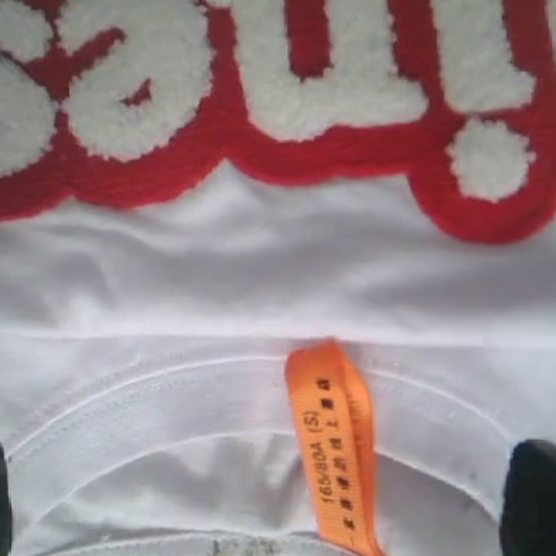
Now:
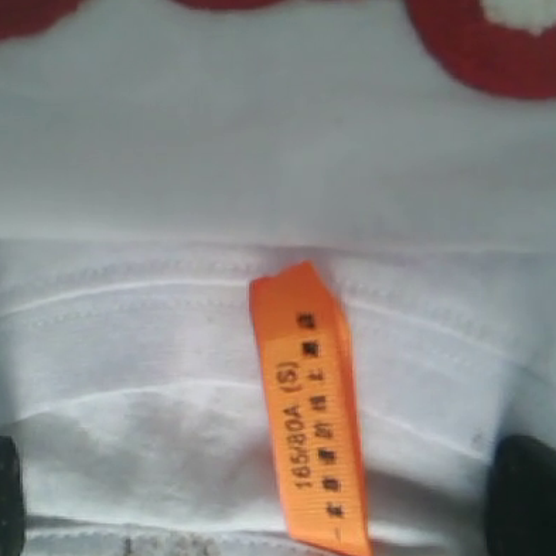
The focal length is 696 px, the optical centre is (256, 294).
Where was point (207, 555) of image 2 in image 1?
[272, 551]
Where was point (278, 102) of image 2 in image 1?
[324, 242]
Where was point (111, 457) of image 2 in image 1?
[205, 483]
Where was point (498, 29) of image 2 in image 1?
[469, 198]
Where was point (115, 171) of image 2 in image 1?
[214, 286]
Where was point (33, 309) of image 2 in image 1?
[153, 378]
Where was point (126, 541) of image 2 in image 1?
[214, 543]
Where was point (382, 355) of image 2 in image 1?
[395, 412]
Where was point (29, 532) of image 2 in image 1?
[144, 537]
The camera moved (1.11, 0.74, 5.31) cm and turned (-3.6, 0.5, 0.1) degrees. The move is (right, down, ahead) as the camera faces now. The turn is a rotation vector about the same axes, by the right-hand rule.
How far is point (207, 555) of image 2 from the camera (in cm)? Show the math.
Match in image 1: (272, 551)
Lens distortion: small
Without the rotation = (272, 551) rotated by (3.6, -0.5, -0.1) degrees = (266, 502)
Parallax in x = 266 - 207 = 59 px
Pixels from centre = 266 - 256 = 10 px
Depth = (focal length × move right - pixels from centre × move ahead) / parallax = (696 × 1.11 - 10 × 5.31) / 59 = (772.56 - 53.1) / 59 = 719.46 / 59 = 12.2 cm
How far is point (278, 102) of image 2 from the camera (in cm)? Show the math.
Match in image 1: (324, 242)
Lens distortion: small
Without the rotation = (324, 242) rotated by (3.6, -0.5, -0.1) degrees = (318, 198)
Parallax in y = 198 - 102 = 96 px
Pixels from centre = 198 - 294 = -96 px
Depth = (focal length × move down - pixels from centre × move ahead) / parallax = (696 × 0.74 - (-96) × 5.31) / 96 = (515.04 - (-509.76)) / 96 = 1024.8 / 96 = 10.7 cm
